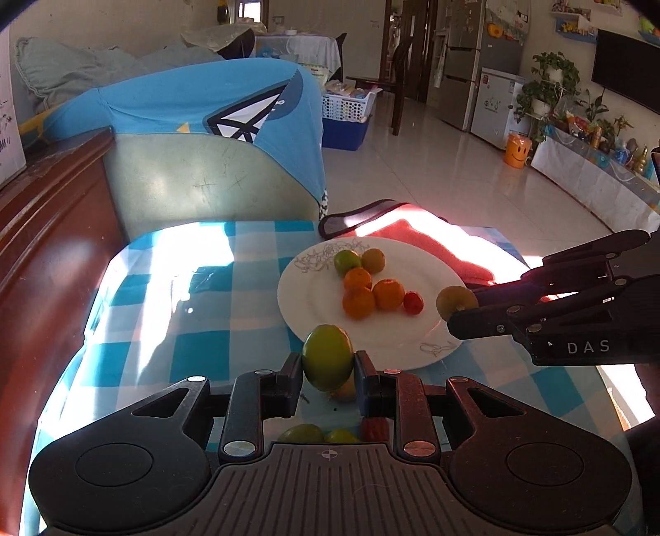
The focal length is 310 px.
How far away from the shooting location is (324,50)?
186.2 centimetres

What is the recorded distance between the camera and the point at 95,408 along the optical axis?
201 millimetres

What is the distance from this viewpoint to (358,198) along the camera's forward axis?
125.3 cm

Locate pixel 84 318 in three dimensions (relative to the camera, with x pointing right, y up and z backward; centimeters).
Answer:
(-28.9, -4.0, -27.5)

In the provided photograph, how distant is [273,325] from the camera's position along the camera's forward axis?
0.966 ft

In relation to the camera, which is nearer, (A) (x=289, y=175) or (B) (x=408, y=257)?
(B) (x=408, y=257)

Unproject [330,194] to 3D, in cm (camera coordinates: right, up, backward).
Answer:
(-0.4, 38.1, -127.0)

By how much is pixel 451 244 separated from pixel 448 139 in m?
2.373

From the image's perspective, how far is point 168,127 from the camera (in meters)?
0.320

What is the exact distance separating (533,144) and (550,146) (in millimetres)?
168

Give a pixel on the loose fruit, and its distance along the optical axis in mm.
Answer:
(302, 433), 192 mm

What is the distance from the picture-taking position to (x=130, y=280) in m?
0.335

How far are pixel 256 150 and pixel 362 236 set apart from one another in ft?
0.598

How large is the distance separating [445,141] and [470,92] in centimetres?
80.3

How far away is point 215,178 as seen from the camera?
38.7 centimetres

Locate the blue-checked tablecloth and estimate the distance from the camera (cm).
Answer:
(173, 329), 27.9 cm

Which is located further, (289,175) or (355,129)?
(355,129)

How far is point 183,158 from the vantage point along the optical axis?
1.166 feet

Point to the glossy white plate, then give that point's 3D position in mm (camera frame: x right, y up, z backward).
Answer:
(313, 297), at (-18, -13, -316)

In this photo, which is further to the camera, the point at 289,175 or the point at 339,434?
the point at 289,175

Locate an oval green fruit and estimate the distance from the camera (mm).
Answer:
(327, 356), 136 mm
